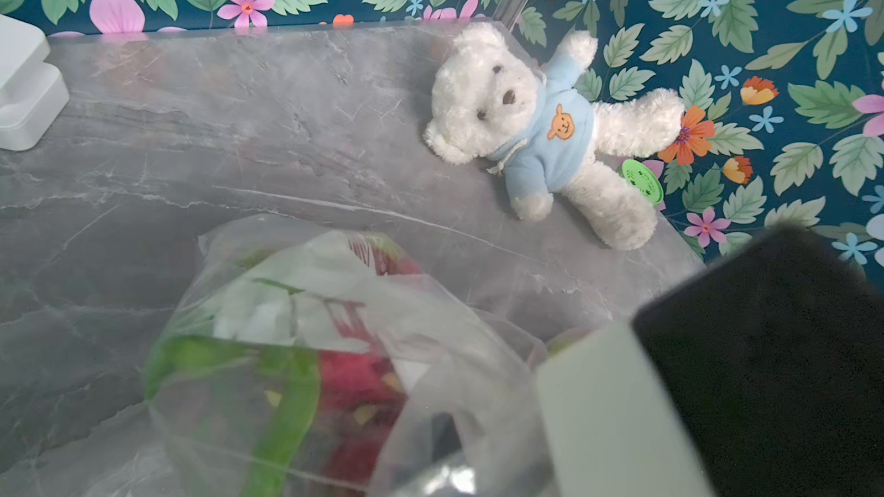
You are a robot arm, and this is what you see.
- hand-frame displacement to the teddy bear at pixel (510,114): Right by 2.9 inches, up by 0.2 inches, forward by 13.2 inches.
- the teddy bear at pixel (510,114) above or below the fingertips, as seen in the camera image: Above.
